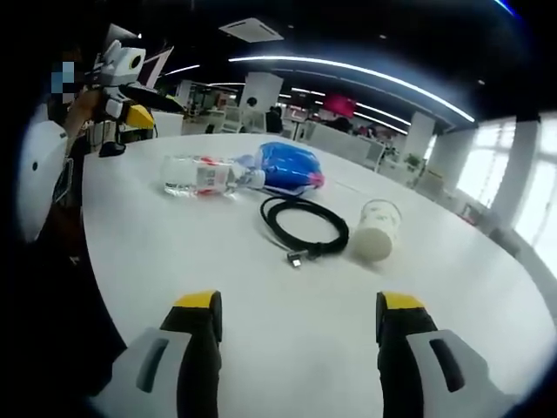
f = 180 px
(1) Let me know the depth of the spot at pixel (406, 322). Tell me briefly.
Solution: Maybe 0.070m.
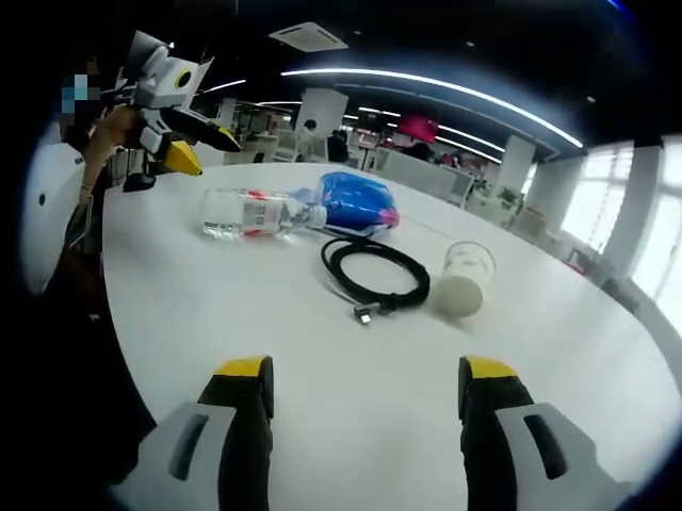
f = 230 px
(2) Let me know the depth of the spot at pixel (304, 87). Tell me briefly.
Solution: Maybe 3.764m.
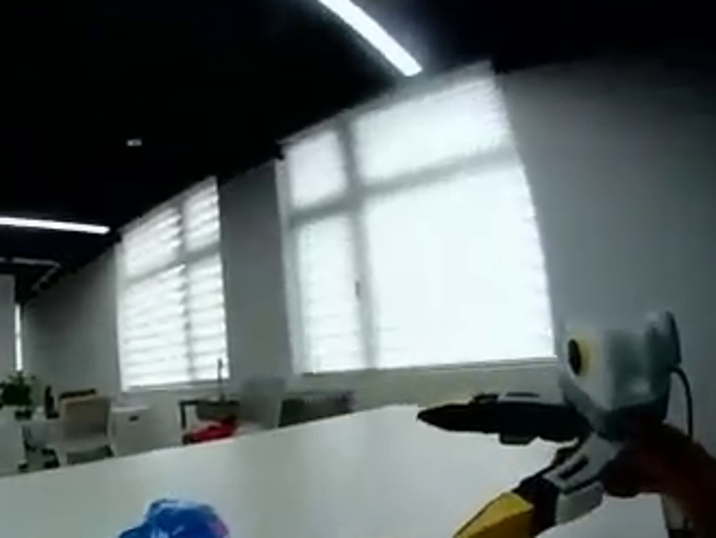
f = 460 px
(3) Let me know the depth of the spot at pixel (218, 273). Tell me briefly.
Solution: Maybe 3.704m.
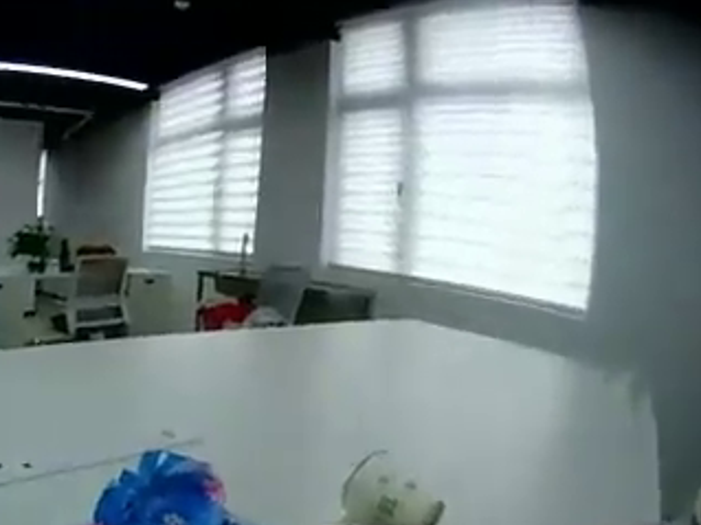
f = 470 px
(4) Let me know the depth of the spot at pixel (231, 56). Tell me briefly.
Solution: Maybe 3.597m.
